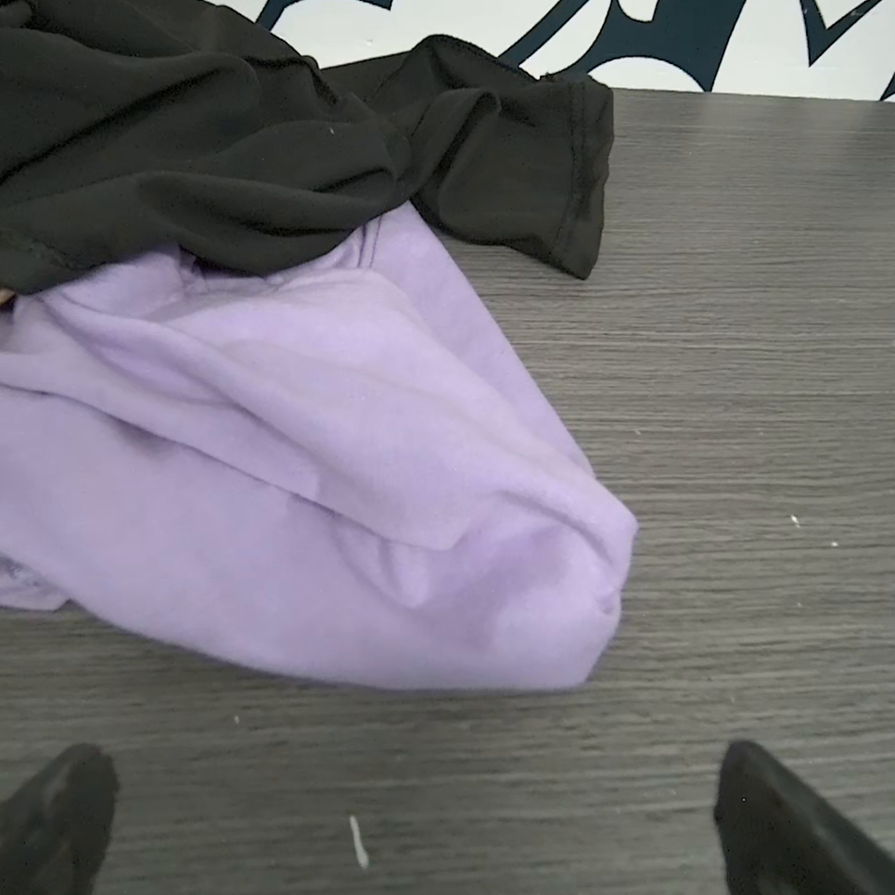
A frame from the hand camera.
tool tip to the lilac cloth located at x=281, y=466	8.5 cm
